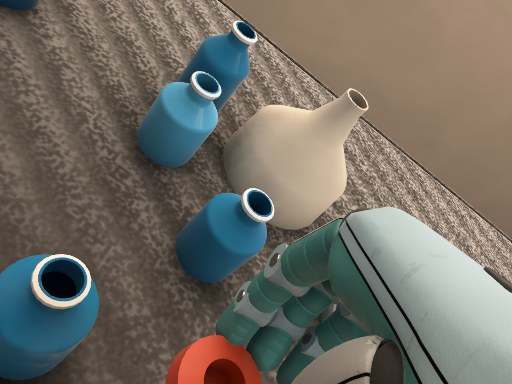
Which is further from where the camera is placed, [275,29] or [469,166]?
[469,166]

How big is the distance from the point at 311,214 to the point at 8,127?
0.24m

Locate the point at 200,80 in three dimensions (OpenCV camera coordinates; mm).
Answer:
(-41, -81, 332)

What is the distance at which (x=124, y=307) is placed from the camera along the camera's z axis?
11.05 inches

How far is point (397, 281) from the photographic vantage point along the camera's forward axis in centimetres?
10.2

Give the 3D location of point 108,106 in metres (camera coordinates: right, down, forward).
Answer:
(-0.117, -0.068, 0.361)

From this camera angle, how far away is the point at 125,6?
441 millimetres

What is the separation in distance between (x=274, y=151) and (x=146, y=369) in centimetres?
18.6

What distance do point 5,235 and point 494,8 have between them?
1910 millimetres

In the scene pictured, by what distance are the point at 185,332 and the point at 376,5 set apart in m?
1.80

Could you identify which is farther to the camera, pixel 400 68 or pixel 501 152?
pixel 501 152

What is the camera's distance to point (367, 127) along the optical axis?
1.966 feet

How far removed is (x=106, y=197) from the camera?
12.41 inches

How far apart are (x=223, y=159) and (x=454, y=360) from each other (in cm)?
33.5

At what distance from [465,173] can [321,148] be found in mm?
2049

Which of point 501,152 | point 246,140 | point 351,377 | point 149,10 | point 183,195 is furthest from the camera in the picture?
point 501,152

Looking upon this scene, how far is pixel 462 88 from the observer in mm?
1923

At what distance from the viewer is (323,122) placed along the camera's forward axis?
0.36 metres

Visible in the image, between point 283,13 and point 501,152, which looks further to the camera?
point 501,152

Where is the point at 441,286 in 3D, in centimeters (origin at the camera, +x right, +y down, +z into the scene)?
(3.9, 2.0, 9.5)

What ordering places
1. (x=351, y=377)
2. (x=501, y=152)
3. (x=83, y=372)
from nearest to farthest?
(x=351, y=377), (x=83, y=372), (x=501, y=152)

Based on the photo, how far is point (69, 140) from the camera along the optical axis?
0.32 meters

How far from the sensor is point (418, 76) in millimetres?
1940
